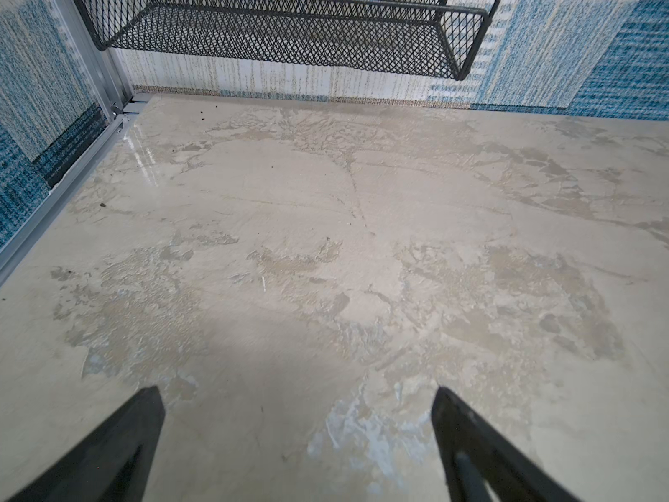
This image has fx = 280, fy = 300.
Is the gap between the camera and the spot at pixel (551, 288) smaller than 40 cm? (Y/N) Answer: Y.
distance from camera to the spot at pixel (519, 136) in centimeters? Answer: 36.1
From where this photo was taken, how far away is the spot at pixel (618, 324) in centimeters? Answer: 22.1
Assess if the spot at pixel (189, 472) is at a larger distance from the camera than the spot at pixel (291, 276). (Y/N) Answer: N.
